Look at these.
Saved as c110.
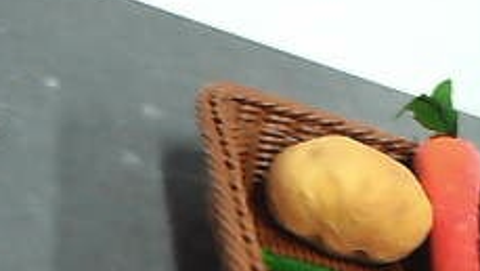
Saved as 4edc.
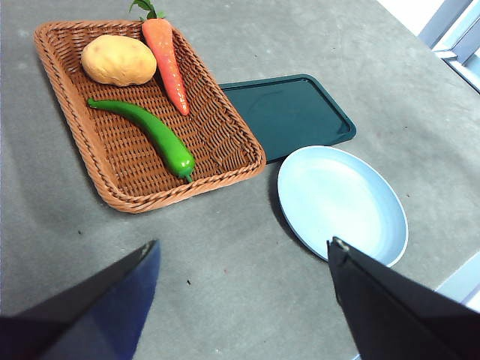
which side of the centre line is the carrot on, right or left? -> left
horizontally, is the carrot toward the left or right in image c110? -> right
